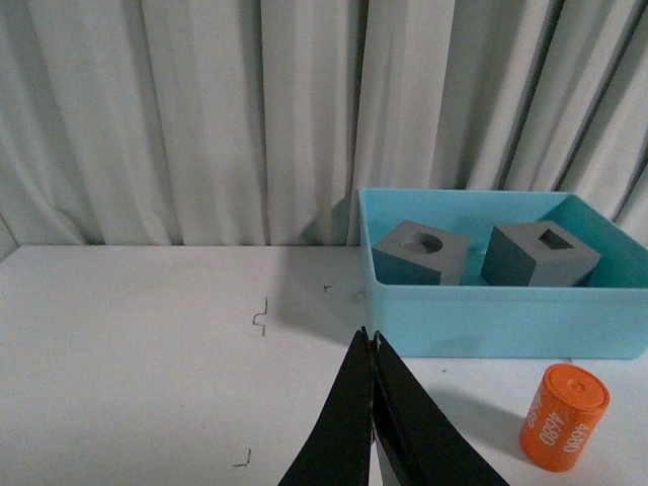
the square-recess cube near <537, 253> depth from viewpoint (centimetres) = 46.7
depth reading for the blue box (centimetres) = 40.2
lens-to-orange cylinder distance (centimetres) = 29.6
